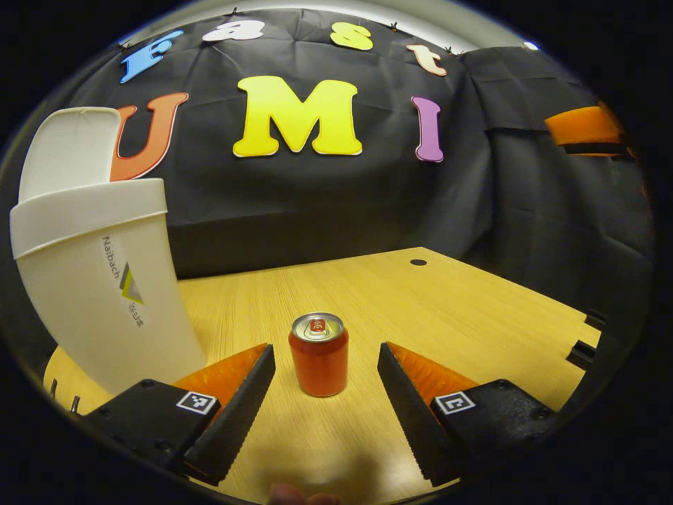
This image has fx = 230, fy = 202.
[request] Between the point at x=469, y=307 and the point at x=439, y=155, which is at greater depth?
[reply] point at x=439, y=155
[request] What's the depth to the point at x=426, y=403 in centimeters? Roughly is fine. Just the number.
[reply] 7
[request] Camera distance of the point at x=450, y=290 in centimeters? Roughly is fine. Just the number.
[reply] 48
